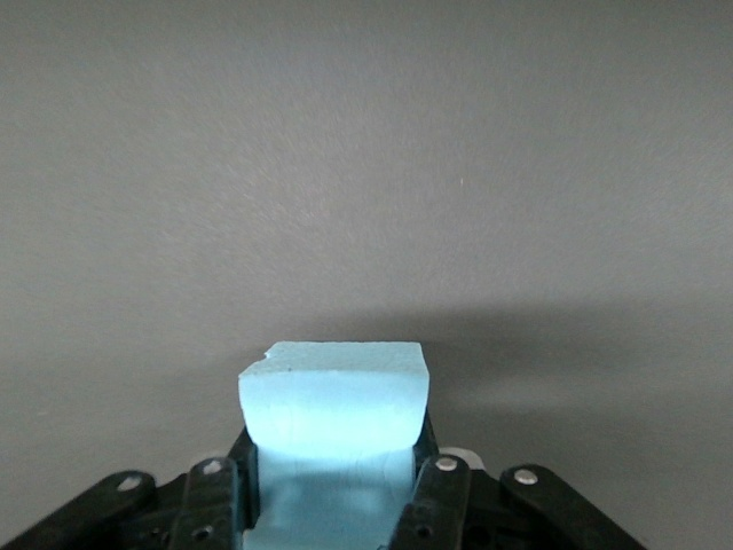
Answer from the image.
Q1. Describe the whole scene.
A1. A black gripper reaches in from the bottom of the photo with a pale blue block between its jaws. Bright light falls on the front of the block, and a soft shadow spreads to its right. The rest of the view is a plain grey surface.

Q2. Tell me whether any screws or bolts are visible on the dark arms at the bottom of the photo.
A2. Yes, there are round metal screw heads on the dark arms.

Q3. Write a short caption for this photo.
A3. Pale blue block held in a black gripper

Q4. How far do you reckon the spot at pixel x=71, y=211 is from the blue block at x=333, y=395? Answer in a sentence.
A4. In the real scene, the spot at pixel x=71, y=211 and the blue block at x=333, y=395 are separated by 16.2 centimetres, point to point.

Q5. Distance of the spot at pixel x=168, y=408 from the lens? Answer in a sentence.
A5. From the lens, the spot at pixel x=168, y=408 is about 20.5 centimetres away.

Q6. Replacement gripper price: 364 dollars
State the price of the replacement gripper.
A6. 364 dollars

